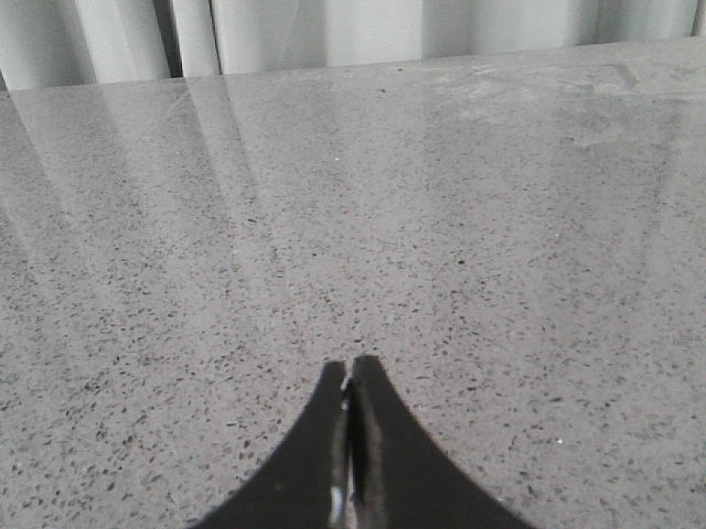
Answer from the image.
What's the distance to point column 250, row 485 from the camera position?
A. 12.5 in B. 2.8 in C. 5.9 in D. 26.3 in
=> B
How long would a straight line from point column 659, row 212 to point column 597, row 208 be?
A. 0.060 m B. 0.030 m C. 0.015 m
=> B
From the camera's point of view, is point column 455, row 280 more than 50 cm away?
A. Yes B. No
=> B
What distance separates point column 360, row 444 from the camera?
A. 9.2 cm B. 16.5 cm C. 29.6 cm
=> A
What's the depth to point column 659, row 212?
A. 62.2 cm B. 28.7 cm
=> B
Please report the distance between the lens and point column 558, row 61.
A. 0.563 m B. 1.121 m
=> A
